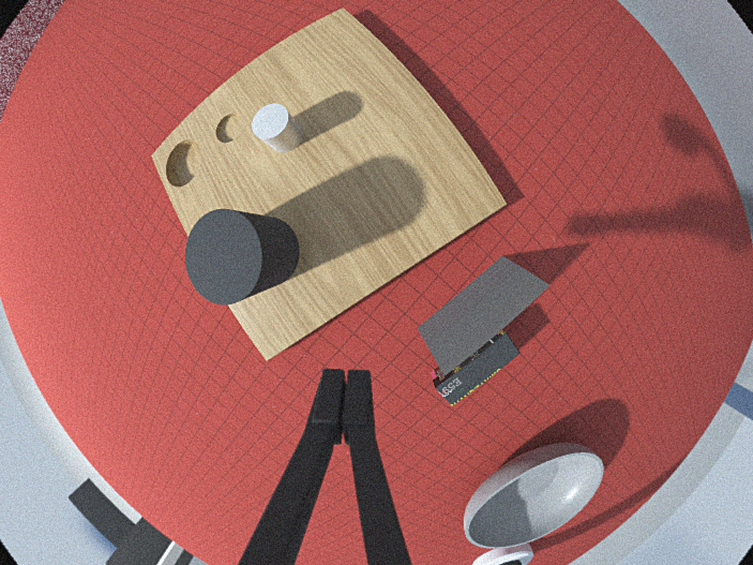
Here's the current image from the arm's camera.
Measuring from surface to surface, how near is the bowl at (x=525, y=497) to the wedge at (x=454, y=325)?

0.125 m

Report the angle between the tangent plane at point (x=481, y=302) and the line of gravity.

20 degrees

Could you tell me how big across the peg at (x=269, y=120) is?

0.023 m

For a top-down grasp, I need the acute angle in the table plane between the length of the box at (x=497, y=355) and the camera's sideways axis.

41 degrees

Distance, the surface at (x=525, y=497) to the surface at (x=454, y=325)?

0.245 m

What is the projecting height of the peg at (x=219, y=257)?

0.057 m

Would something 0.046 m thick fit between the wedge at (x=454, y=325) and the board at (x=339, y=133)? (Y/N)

N

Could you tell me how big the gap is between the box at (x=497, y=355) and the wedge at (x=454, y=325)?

0.016 m

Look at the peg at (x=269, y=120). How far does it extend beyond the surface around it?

0.029 m

